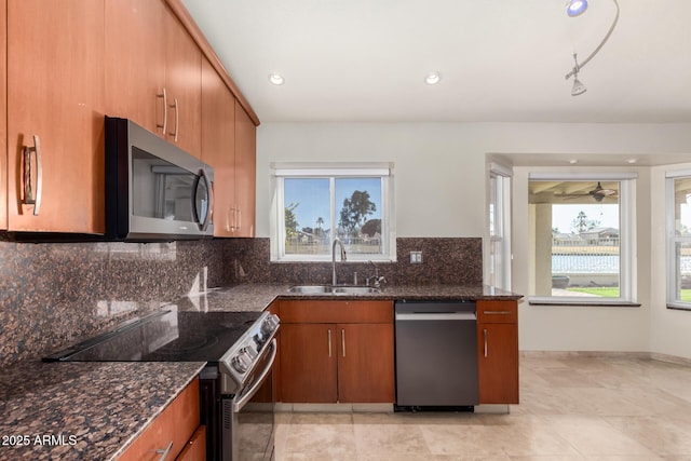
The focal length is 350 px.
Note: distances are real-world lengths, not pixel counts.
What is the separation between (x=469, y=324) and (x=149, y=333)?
195cm

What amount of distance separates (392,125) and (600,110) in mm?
1676

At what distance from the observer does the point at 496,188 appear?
3.46m

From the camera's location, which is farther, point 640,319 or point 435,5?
point 640,319

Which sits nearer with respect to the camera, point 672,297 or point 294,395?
point 294,395

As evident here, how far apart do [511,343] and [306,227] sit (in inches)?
75.9

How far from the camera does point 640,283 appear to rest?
11.9ft

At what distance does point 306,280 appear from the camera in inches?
121

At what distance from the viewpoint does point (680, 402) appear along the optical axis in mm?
2646

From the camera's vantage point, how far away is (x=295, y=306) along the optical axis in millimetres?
2520

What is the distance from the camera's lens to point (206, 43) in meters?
1.89

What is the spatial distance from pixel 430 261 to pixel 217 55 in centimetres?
223

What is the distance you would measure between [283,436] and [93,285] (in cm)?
148

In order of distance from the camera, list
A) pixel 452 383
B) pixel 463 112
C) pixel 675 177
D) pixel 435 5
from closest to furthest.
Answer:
pixel 435 5 < pixel 452 383 < pixel 463 112 < pixel 675 177

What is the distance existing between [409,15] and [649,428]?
298cm

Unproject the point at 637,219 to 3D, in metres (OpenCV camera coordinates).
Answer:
(3.01, -0.11, 3.61)

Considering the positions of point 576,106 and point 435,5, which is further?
point 576,106

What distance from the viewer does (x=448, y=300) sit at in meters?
2.47

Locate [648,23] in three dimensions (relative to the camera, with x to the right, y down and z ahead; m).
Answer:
(1.67, -1.14, 1.93)

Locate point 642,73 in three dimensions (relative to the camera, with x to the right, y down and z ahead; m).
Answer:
(2.00, -1.05, 2.36)

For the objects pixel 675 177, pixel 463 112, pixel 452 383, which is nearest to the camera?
pixel 452 383

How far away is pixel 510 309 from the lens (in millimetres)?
2469

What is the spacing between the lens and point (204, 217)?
1653 mm
